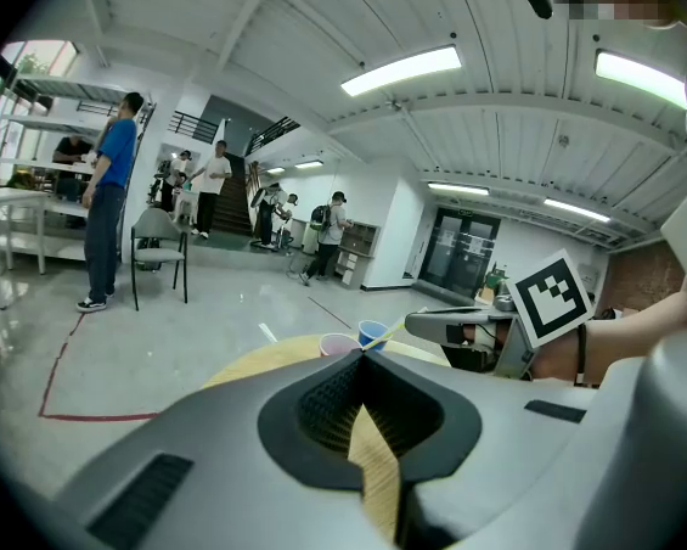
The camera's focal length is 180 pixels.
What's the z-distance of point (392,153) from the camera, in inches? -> Around 136.3 in.
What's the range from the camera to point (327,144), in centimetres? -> It's 380.4 cm away.
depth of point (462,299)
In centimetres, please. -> Roughly 436.9 cm.
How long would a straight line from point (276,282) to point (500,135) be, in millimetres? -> It's about 4101 mm.
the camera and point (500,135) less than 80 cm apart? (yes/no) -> No.
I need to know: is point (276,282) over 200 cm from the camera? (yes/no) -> Yes.
